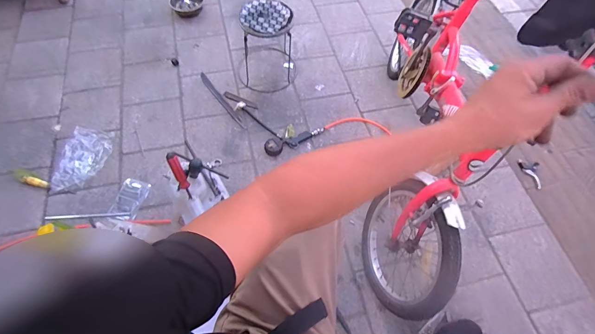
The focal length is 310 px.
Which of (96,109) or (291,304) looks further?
(96,109)

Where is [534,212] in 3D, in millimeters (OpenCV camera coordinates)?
(880, 168, 1199)

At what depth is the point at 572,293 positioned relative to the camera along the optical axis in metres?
1.047

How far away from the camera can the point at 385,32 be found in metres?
1.660

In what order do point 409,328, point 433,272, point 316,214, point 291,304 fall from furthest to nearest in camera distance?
point 409,328 → point 433,272 → point 291,304 → point 316,214

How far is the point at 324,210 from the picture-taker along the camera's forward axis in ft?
1.178

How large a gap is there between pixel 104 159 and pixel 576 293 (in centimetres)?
170.4

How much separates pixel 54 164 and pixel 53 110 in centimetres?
30.4

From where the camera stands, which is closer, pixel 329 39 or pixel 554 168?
pixel 554 168

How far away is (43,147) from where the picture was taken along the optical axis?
120.9 centimetres

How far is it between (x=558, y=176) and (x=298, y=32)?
4.209 ft

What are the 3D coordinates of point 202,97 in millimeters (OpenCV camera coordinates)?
(-416, -305, 1359)

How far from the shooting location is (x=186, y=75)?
4.640 ft

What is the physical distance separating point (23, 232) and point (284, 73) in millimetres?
1167

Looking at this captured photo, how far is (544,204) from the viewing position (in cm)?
125.5

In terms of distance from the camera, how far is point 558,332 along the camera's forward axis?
3.288ft

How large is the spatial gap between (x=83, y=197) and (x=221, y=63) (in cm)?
81.0

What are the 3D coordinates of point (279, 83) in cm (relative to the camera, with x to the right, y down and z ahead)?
(-8.4, -38.0, 143.5)

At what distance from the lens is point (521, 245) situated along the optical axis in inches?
44.24

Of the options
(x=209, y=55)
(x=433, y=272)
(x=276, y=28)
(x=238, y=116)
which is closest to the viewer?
(x=433, y=272)

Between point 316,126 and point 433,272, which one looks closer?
point 433,272

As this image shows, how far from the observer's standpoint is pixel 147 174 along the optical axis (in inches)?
45.63

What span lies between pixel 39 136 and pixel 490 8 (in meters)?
2.317
